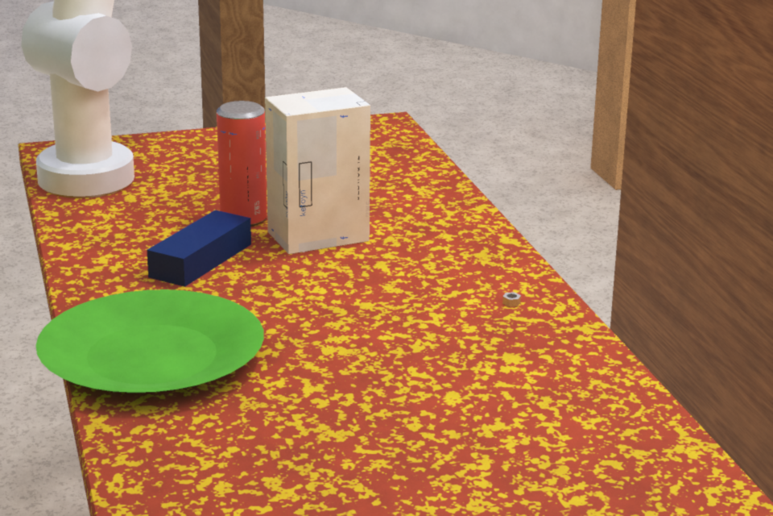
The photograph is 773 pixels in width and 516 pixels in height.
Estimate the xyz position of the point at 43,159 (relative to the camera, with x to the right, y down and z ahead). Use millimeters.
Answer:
(-406, -117, 1810)

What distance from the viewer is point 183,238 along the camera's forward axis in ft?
5.27

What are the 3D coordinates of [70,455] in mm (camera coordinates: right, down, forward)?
(-518, 323, 2502)

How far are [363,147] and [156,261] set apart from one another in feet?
0.83

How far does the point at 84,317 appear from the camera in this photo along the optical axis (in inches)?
57.88

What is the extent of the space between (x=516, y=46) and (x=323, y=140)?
10.128 feet

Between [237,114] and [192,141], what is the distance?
1.072 ft

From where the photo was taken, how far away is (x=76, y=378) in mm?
1354

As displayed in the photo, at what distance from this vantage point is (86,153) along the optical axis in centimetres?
179.2

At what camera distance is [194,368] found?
1401 mm

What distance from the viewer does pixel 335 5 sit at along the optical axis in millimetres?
4981

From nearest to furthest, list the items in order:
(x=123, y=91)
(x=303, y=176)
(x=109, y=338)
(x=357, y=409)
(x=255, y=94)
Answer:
(x=357, y=409), (x=109, y=338), (x=303, y=176), (x=255, y=94), (x=123, y=91)

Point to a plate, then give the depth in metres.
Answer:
(150, 340), 1.452 metres

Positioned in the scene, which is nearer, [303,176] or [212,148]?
[303,176]

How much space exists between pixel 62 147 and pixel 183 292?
0.37 meters

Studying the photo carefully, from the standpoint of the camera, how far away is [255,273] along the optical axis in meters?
1.60

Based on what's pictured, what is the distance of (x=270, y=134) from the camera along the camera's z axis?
64.62 inches

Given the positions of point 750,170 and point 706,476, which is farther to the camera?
point 750,170

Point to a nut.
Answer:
[511, 299]
